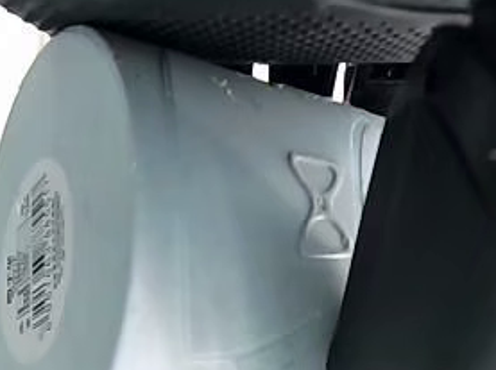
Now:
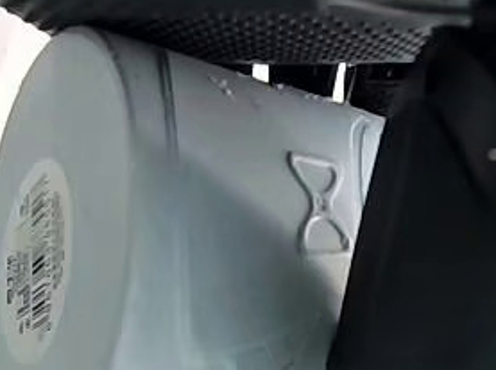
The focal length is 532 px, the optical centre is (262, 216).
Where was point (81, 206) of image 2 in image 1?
moved
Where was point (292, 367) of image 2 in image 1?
moved
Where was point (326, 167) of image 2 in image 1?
moved
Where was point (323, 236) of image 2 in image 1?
moved
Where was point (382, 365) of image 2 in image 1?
on the gripper
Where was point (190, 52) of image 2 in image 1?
on the gripper
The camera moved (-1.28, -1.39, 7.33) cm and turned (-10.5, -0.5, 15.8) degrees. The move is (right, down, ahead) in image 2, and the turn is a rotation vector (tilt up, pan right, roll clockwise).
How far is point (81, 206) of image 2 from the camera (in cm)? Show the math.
Same point in image 1: it moved, so can't triangulate
Depth by eye ~ 7.3 cm
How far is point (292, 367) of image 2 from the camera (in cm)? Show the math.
Same point in image 1: it moved, so can't triangulate
Depth by eye ~ 7.5 cm
